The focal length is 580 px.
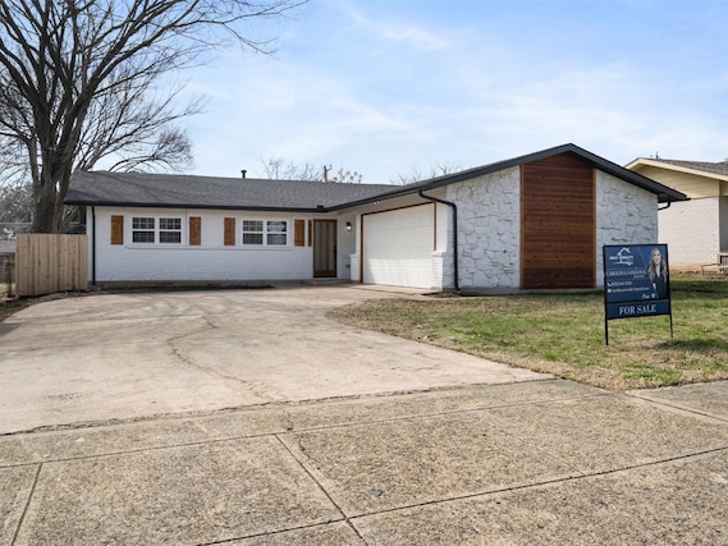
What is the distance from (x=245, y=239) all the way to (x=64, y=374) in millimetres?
16294

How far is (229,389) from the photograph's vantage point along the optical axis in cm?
527

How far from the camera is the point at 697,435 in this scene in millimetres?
4031

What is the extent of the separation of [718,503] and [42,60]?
21.8 meters

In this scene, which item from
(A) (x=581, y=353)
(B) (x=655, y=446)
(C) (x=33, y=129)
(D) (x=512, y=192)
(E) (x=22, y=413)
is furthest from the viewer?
(C) (x=33, y=129)

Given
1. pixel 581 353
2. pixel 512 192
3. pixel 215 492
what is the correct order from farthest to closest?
pixel 512 192
pixel 581 353
pixel 215 492

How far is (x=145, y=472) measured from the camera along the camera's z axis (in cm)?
327

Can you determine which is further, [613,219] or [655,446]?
[613,219]

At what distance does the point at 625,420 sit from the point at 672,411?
21.9 inches

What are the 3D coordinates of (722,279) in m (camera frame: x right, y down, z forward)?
(12.39, 0.22, 20.37)

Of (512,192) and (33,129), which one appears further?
(33,129)

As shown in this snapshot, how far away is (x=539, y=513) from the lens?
9.31 feet

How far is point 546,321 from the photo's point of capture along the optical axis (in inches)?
399

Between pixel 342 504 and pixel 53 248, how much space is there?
16.6 meters

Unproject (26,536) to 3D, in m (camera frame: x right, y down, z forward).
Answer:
(-1.49, 1.16, 2.52)

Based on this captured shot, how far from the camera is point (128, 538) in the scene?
253cm

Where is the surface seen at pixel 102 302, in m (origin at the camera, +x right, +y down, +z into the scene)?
(-6.43, 0.73, 14.13)

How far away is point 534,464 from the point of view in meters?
3.46

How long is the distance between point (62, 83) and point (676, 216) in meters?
24.4

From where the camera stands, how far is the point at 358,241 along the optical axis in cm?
2127

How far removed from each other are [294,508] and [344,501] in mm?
256

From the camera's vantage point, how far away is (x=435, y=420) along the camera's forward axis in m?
4.35
